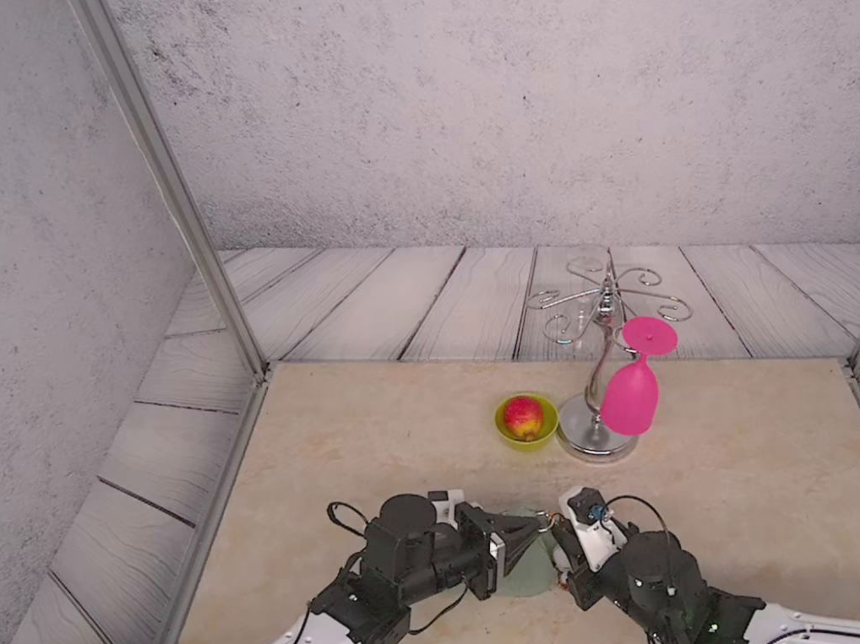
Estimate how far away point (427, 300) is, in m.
1.16
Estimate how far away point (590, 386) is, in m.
1.03
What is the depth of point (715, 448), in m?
1.11
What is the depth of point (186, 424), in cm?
103.4
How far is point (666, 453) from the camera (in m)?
1.10
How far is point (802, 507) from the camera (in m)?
1.03
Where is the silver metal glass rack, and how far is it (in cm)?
(605, 291), 90.6 cm
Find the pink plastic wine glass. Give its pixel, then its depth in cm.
(631, 393), 91.1 cm
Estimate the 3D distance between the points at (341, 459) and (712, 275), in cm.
72.4
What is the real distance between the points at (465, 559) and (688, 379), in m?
0.68
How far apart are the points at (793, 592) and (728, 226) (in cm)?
58.5
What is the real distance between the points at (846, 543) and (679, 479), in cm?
26.7
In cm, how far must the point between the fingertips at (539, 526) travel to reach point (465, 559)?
11.8
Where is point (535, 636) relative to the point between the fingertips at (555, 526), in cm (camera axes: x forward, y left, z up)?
8.6, 2.4, -17.0
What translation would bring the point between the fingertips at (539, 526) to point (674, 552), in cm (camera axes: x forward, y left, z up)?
-16.6, -12.6, 0.5
